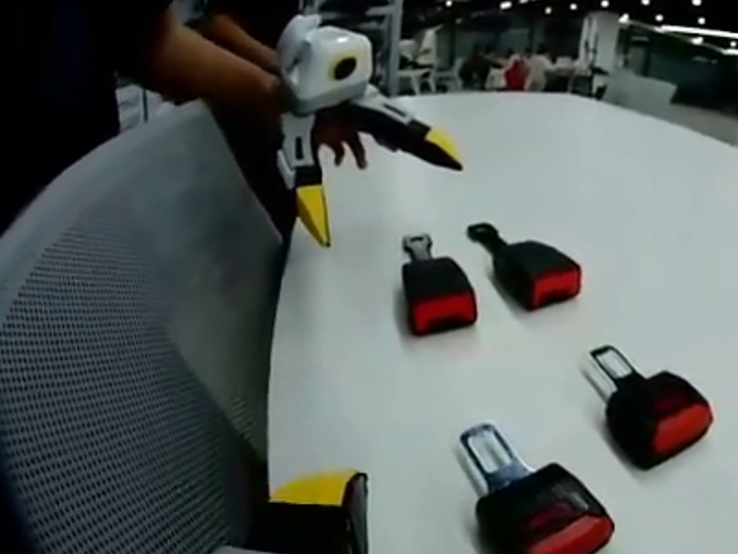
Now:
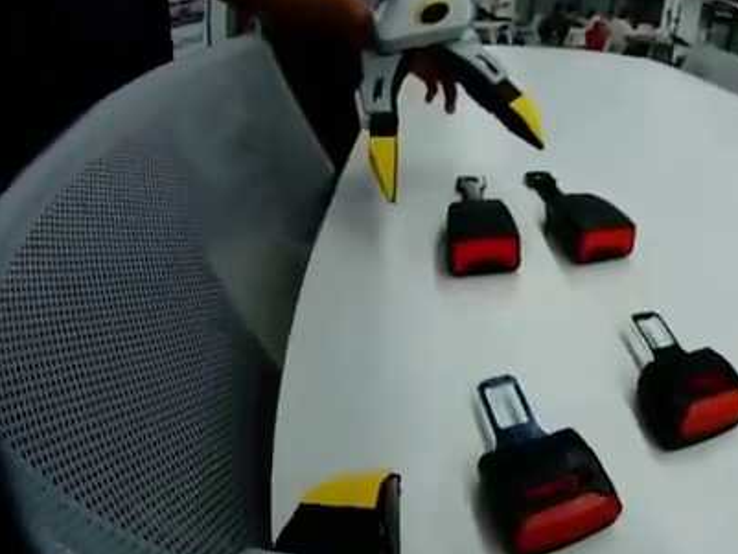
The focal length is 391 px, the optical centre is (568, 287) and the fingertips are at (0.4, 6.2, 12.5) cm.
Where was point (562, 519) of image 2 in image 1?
[562, 546]
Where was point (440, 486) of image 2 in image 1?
[442, 532]
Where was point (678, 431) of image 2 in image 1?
[651, 450]
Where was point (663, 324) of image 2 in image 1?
[620, 356]
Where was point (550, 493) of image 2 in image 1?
[547, 523]
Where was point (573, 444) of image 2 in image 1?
[559, 476]
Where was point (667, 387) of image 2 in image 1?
[633, 412]
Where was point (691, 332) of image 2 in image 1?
[646, 359]
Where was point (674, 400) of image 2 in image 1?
[642, 422]
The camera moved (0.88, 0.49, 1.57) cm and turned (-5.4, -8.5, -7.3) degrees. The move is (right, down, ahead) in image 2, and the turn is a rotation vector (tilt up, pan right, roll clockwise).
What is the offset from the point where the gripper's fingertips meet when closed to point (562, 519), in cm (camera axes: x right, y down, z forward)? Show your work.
Same point in image 1: (562, 546)
Lens distortion: too large to triangulate
Estimated depth ≈ 13.5 cm
Right of the camera ≈ -0.2 cm
Down from the camera ≈ 9.2 cm
Offset = (right, down, depth) - fingertips = (-0.2, 9.2, 13.5) - (0.4, 6.2, 12.5) = (-0.6, 3.0, 1.0) cm
Would closing now pinch that exact spot? no
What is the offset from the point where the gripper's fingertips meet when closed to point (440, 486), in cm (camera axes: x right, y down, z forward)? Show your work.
Same point in image 1: (442, 532)
Lens distortion: too large to triangulate
Estimated depth ≈ 15.9 cm
Right of the camera ≈ -6.0 cm
Down from the camera ≈ 9.4 cm
Offset = (right, down, depth) - fingertips = (-6.0, 9.4, 15.9) - (0.4, 6.2, 12.5) = (-6.4, 3.2, 3.4) cm
Would closing now pinch that exact spot? no
